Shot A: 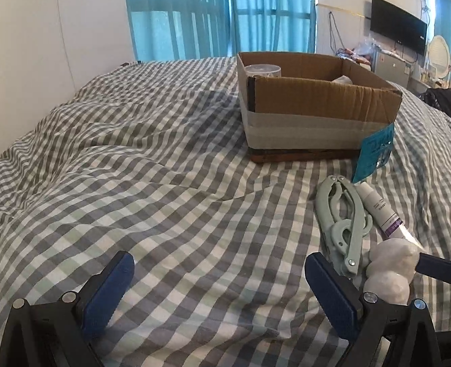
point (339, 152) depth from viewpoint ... 25cm.
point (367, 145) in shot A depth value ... 20cm.
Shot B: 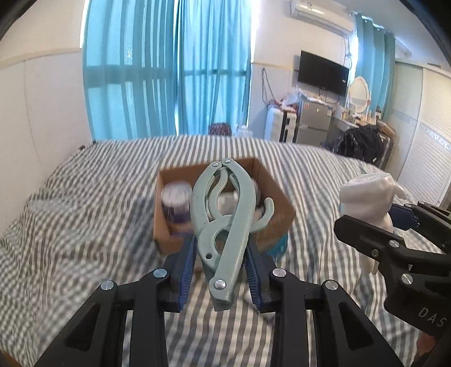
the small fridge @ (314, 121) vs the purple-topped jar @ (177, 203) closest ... The purple-topped jar.
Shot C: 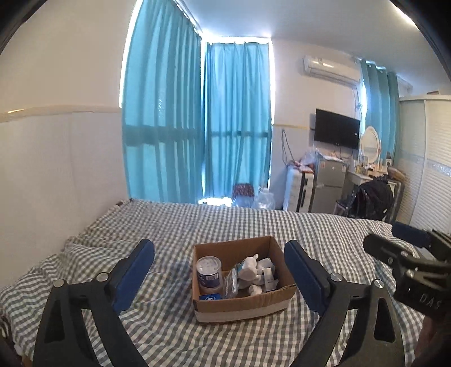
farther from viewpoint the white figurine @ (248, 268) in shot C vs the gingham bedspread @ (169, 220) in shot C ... The gingham bedspread.
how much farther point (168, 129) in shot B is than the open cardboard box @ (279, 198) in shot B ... 162cm.
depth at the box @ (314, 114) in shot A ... 21cm.
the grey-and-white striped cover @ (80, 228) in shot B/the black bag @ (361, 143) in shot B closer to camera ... The grey-and-white striped cover.
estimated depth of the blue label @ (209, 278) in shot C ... 37cm.
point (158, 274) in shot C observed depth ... 42cm.
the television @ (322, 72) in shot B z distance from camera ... 167cm.
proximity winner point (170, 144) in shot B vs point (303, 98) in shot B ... Point (170, 144) in shot B.
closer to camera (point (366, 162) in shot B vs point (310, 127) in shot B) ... Point (366, 162) in shot B.
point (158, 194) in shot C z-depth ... 127cm.
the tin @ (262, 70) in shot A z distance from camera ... 29cm.
